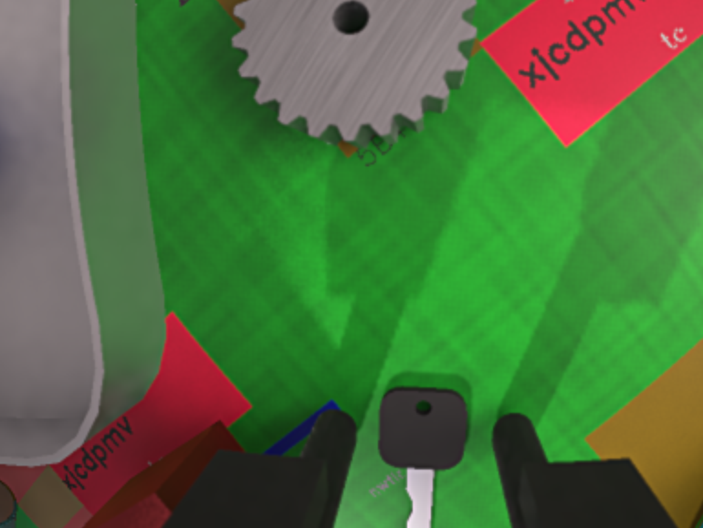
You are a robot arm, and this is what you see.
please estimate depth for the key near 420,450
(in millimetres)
Roughly 130 mm.
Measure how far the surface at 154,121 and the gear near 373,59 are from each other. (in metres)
Roughly 0.063 m.
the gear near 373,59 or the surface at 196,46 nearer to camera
The gear near 373,59.
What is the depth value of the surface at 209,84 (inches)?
Roughly 5.1 in.
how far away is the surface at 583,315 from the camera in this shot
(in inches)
Roughly 4.8 in.
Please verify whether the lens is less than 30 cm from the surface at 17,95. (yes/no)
Yes.
